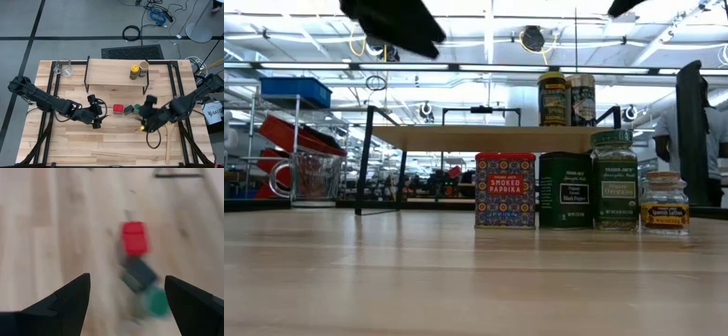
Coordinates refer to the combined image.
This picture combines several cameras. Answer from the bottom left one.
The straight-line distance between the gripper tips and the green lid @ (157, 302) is 13 cm.
